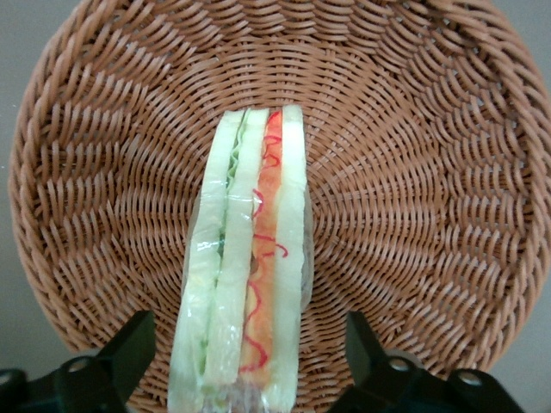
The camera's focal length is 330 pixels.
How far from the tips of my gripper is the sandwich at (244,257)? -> 4.2 centimetres.
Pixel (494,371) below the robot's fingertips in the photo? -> Yes.
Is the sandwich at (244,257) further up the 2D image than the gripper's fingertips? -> Yes.
